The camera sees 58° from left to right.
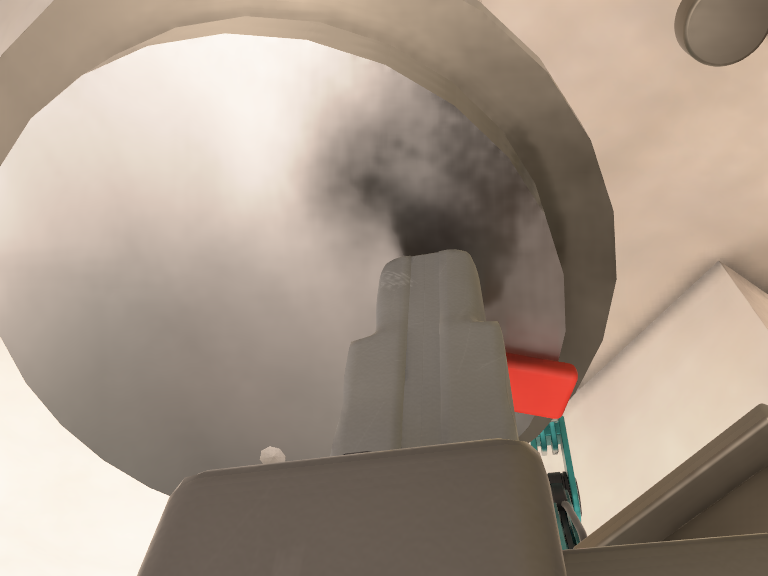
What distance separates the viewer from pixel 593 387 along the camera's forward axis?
134.9 cm

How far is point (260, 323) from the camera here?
17.8 cm

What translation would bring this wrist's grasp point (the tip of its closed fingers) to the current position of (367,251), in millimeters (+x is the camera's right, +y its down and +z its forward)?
(-16, -13, 7)

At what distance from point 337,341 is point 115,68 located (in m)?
0.082

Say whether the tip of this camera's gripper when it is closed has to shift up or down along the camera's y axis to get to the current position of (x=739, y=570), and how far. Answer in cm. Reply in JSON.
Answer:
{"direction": "down", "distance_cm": 2.2}

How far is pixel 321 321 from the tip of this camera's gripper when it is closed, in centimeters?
3.4

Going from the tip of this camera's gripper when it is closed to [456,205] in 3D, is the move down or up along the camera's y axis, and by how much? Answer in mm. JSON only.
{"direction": "up", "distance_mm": 23}

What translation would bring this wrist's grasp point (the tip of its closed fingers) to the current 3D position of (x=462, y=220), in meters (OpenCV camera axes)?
(0.006, -0.019, 0.001)

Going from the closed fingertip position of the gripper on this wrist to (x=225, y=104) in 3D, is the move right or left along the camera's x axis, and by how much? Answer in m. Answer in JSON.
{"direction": "left", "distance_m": 0.046}

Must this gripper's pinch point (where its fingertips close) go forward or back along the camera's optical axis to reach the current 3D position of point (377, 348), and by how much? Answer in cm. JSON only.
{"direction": "back", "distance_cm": 3.5}

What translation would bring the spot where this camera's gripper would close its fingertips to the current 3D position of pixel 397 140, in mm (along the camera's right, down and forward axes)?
(-9, -36, -8)

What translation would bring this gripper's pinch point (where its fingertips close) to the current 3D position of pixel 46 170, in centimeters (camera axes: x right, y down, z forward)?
(-8.9, -3.1, 0.1)

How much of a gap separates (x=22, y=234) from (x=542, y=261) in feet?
0.410

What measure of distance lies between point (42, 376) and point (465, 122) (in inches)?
5.27

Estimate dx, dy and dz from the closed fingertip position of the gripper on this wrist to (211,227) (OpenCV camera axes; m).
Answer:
(-0.053, -0.018, 0.006)

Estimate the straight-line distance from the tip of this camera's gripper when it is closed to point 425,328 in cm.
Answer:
3.2

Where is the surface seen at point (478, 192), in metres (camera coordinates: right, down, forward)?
(0.021, -0.021, 0.155)

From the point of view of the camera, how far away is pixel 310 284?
17.0 centimetres

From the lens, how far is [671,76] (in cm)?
106.0

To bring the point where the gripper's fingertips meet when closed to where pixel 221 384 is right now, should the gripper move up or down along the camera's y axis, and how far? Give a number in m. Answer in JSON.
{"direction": "down", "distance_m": 0.022}
